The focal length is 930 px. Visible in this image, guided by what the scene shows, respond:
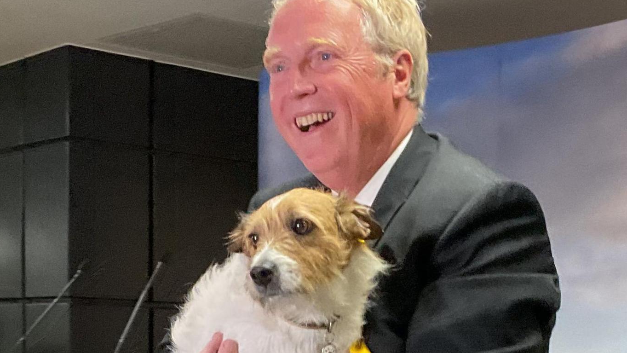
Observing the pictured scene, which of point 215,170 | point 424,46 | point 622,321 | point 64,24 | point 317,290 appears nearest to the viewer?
point 317,290

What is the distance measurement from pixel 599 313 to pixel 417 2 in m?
2.38

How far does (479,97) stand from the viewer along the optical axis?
3815 millimetres

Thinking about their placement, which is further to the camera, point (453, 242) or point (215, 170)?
point (215, 170)

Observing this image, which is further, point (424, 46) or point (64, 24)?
point (64, 24)

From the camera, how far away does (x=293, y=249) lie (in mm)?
1115

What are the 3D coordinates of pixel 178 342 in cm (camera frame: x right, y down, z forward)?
(-20, 24, 134)

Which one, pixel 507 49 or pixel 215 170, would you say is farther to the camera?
pixel 215 170

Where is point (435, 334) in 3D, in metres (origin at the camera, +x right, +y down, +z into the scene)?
(0.15, 0.19, 1.13)

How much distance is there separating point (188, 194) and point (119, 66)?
72 cm

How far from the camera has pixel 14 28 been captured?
4.08 meters

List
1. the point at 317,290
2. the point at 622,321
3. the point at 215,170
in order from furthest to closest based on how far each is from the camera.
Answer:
the point at 215,170, the point at 622,321, the point at 317,290

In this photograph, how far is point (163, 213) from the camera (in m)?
4.57

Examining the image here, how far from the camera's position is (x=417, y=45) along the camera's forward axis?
1296 millimetres

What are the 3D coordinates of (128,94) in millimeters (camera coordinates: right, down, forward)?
(-896, -395, 4515)

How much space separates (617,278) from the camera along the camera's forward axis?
3.42 m

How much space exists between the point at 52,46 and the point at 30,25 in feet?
1.18

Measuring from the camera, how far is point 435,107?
393 cm

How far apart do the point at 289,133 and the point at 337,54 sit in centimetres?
15

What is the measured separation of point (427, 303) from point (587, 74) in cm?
263

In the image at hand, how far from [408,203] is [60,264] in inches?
131

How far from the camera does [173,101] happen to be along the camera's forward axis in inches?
184

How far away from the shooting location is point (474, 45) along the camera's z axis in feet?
14.8
